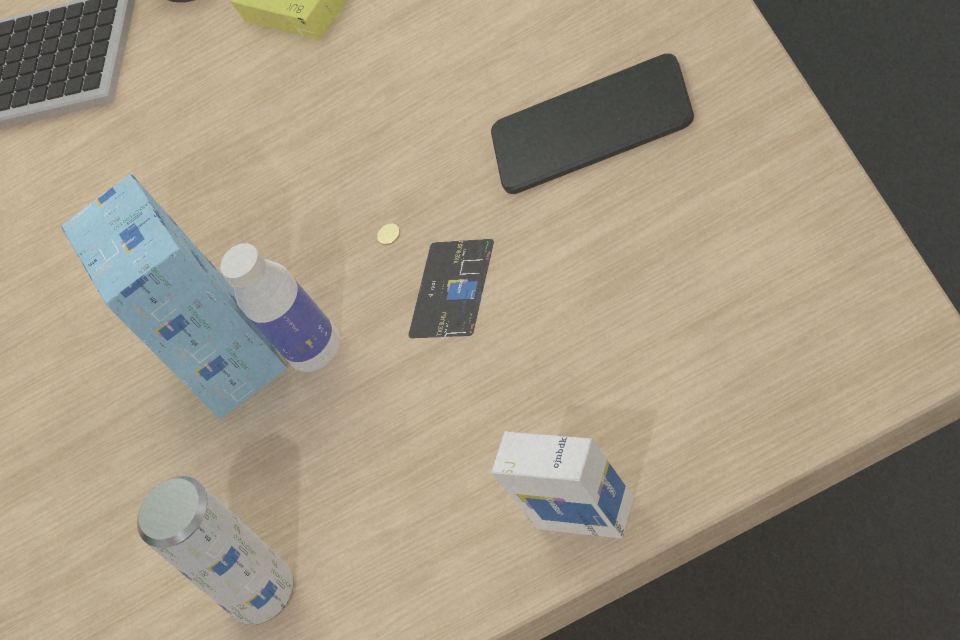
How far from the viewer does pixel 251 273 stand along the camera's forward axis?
1413 millimetres

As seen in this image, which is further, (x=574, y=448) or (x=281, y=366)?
(x=281, y=366)

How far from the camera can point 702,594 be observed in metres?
2.24

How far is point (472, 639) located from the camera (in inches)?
51.94

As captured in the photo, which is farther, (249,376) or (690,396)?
(249,376)

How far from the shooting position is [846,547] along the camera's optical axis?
2200 mm

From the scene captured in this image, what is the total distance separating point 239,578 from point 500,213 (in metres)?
0.36

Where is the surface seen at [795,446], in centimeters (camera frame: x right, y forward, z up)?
(20.8, 130.2, -8.4)

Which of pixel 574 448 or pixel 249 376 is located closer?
pixel 574 448

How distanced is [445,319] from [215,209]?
268 millimetres

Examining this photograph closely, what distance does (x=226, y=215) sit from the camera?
1.63m

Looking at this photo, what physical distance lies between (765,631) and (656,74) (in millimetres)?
876

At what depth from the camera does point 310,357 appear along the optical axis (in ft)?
4.87

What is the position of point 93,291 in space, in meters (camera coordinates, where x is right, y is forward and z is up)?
(-0.322, 1.640, 0.024)

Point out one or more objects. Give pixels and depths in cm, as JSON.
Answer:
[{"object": "coin", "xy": [388, 234], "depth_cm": 154.2}, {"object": "bottle", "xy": [280, 308], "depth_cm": 143.8}]

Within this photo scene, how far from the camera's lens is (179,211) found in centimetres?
165.1

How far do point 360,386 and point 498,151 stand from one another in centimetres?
21.7

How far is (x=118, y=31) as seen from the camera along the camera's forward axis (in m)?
1.79
